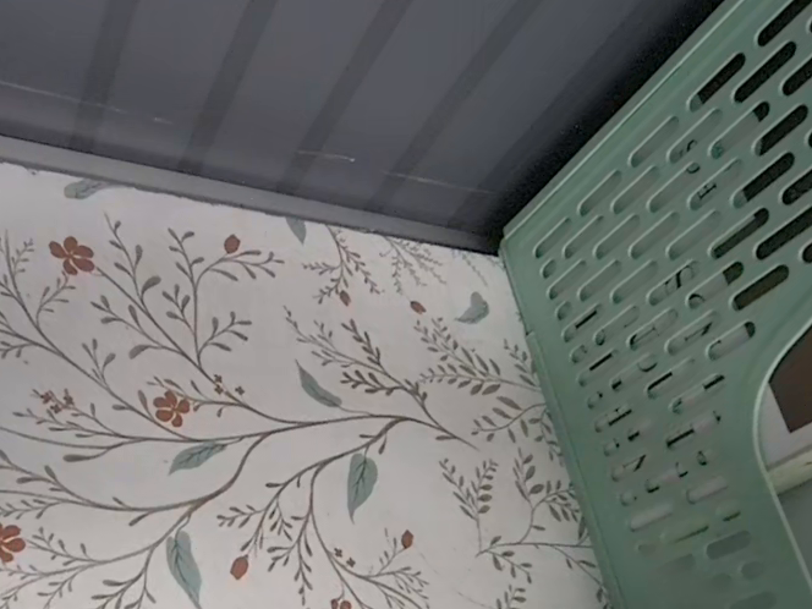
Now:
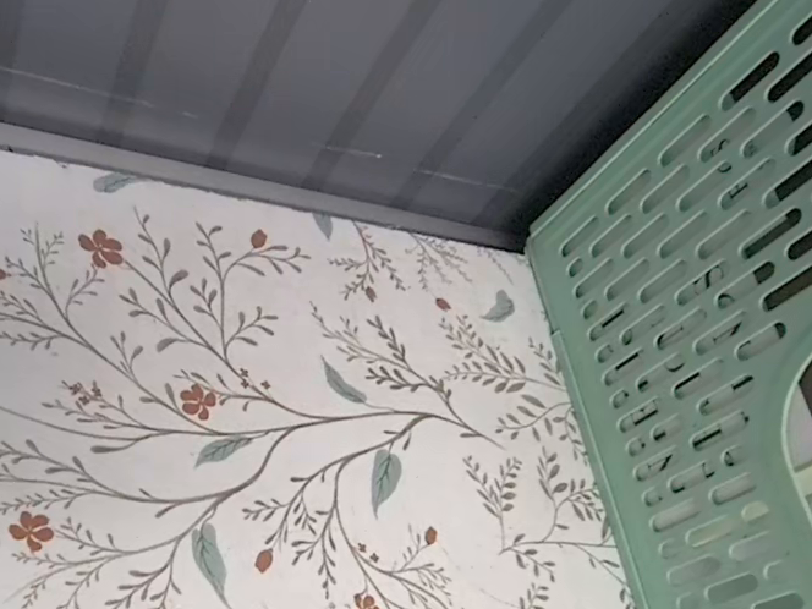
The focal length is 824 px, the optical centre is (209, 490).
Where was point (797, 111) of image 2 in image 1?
[763, 112]
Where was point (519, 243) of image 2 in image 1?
[493, 245]
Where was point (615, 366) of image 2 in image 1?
[589, 366]
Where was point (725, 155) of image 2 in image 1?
[694, 156]
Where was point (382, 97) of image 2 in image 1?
[353, 100]
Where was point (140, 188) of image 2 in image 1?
[111, 195]
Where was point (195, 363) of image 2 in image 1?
[168, 370]
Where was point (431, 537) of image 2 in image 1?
[407, 541]
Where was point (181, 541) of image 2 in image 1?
[155, 549]
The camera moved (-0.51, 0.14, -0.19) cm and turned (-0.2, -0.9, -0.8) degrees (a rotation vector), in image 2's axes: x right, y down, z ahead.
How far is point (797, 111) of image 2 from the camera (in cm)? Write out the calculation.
Same point in image 1: (763, 112)
Lens distortion: small, but non-square pixels can throw off triangulation
Depth ≈ 32.2 cm
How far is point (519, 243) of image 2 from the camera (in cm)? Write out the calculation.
Same point in image 1: (493, 245)
Lens distortion: small, but non-square pixels can throw off triangulation
Depth ≈ 45.9 cm
